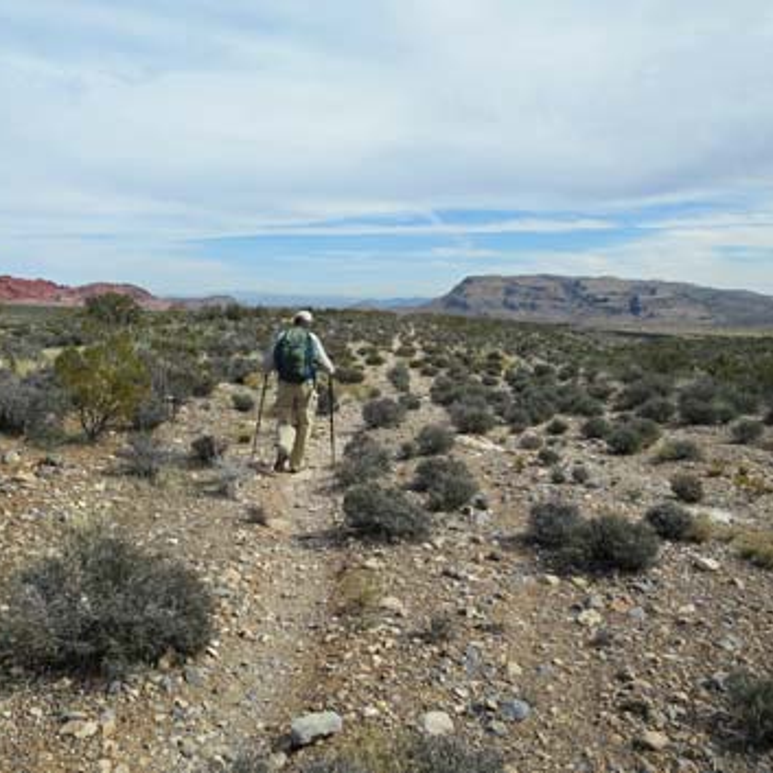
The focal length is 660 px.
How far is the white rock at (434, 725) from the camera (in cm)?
490.2
